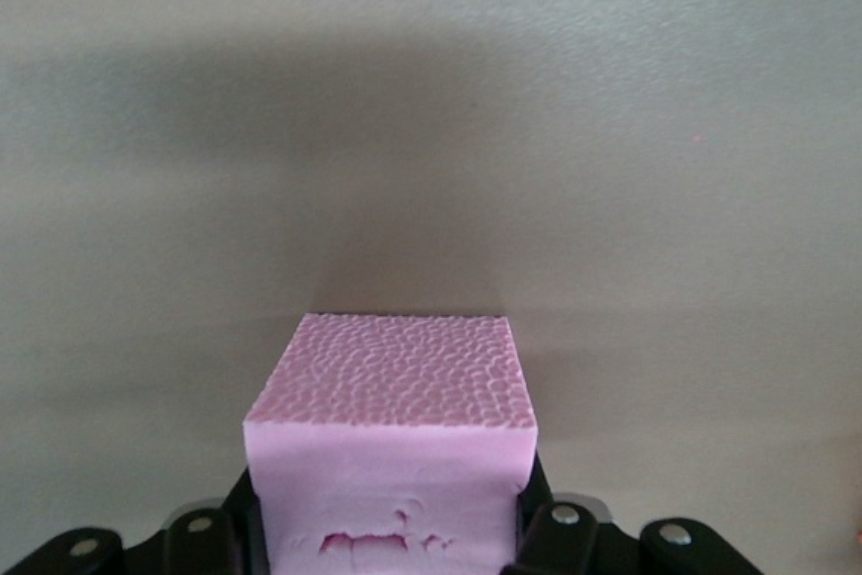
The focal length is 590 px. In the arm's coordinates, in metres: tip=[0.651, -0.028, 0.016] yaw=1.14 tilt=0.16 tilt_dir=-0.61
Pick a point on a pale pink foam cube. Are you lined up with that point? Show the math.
Pale pink foam cube: pixel (390, 427)
Going straight down, the gripper lands at: (397, 460)
Offset right in the picture ≈ 0.003 m
Offset up in the picture ≈ 0.035 m
Picture right, in the arm's axes = (cos(yaw), sin(yaw)) = (cos(1.14), sin(1.14)) = (0.418, 0.909)
Picture up, in the arm's axes = (-sin(yaw), cos(yaw)) = (-0.909, 0.418)
Move = offset right × picture right + offset up × picture up = 0.003 × (0.418, 0.909) + 0.035 × (-0.909, 0.418) = (-0.031, 0.017) m
New position = tip + move = (0.651, -0.028) + (-0.031, 0.017) = (0.620, -0.011) m
Length of the move = √((-0.031)² + 0.017²) = 0.035 m
Lined up (within 0.02 m)? 0.035 ≥ 0.02, so no
